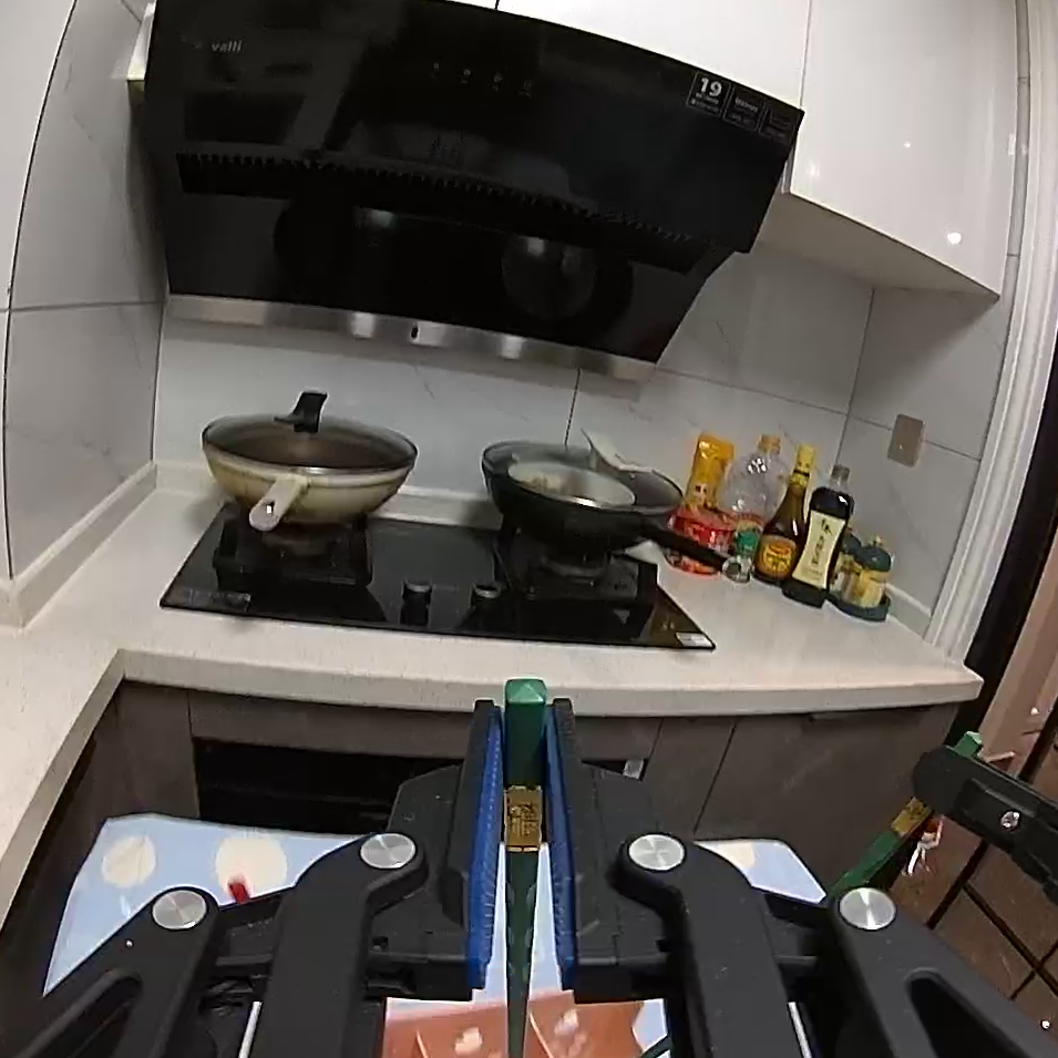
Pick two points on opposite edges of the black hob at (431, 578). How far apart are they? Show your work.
Physical span ~ 75.0 cm
Endpoints: (189, 555), (675, 603)
Apparent span = sqrt((675 - 189)**2 + (603 - 555)**2) = 488 px
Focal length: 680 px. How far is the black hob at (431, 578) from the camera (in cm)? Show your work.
Depth = focal length * physical span / apparent span = 680 * 75.0 / 488 = 104.5 cm
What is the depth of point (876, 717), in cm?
96.3
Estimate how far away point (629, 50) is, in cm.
70.2
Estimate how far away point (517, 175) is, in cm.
81.9
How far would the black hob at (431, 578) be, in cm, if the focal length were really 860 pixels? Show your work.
Depth = focal length * physical span / apparent span = 860 * 75.0 / 488 = 132.2 cm
